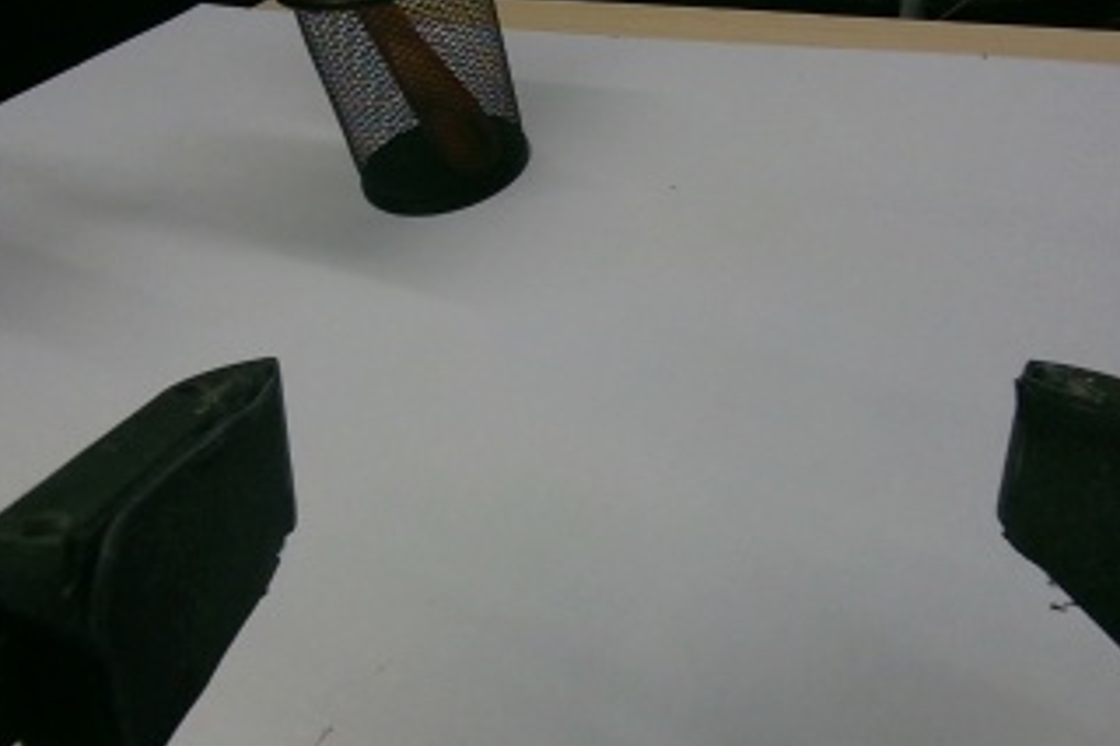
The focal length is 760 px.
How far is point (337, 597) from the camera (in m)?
0.21
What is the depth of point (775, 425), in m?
0.23
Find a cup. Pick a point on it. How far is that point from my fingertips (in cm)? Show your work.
Where the fingertips would meet: at (636, 383), depth ≈ 11.2 cm
Cup: at (404, 40), depth ≈ 28.9 cm
Ahead = object depth − fingertip depth = 28.9 − 11.2 = 17.7 cm
Right of the fingertips ≈ -7.4 cm
Down from the fingertips ≈ -12.0 cm
Distance = √(ahead² + right² + down²) = √(17.7² + (-7.4)² + (-12.0)²) = 22.6 cm
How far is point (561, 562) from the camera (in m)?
0.21
